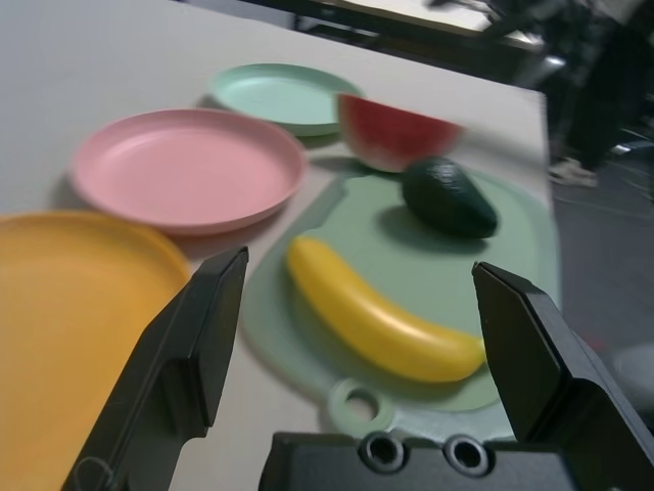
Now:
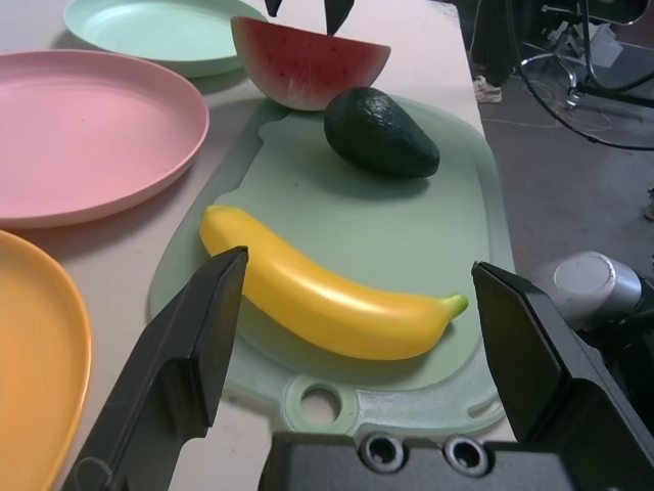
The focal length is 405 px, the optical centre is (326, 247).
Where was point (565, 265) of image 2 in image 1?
[633, 351]
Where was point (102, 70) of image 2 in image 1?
[231, 124]
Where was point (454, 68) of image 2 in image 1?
[530, 148]
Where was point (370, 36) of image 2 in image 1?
[455, 114]
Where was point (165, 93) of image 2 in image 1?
[275, 146]
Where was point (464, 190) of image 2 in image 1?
[522, 256]
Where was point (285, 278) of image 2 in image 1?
[349, 297]
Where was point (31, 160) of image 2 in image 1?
[171, 185]
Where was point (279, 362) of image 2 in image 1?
[334, 366]
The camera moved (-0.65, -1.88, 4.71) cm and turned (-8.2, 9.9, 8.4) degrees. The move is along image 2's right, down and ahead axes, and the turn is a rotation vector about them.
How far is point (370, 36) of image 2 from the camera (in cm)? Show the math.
Same point in image 1: (455, 114)
Lens distortion: small
Without the rotation = (455, 114) rotated by (8.2, -9.9, -8.4) degrees = (362, 39)
Parallax in x = 362 - 370 = -8 px, too small to triangulate
Estimated depth: about 52.1 cm
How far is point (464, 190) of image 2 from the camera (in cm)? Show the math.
Same point in image 1: (522, 256)
Lens distortion: small
Without the rotation = (522, 256) rotated by (8.2, -9.9, -8.4) degrees = (439, 177)
Parallax in x = 439 - 464 = -25 px
Pixels from centre = 439 - 326 = 113 px
Depth = (focal length * move right - pixels from centre * move ahead) / parallax = (405 * (-0.65) - 113 * 4.71) / (-25) = (-263.25 - 532.23) / (-25) = -795.48 / (-25) = 31.8 cm
